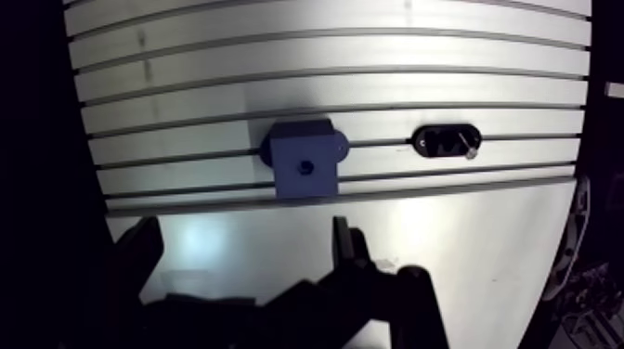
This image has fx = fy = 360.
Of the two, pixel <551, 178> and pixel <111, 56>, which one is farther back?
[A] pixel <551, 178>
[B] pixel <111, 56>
[A] pixel <551, 178>
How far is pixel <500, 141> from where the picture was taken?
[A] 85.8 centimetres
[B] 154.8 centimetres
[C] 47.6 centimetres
[C] 47.6 centimetres
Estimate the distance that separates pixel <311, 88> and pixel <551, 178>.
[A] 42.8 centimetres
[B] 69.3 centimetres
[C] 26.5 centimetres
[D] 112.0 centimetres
[A] 42.8 centimetres
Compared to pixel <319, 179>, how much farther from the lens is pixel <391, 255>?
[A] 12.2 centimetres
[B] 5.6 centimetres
[A] 12.2 centimetres
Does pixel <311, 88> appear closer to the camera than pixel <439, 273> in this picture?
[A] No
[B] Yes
[B] Yes
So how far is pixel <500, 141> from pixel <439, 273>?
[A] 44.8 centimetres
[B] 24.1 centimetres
[B] 24.1 centimetres
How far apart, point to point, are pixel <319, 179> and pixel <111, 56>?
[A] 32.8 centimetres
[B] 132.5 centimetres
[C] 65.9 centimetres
[A] 32.8 centimetres
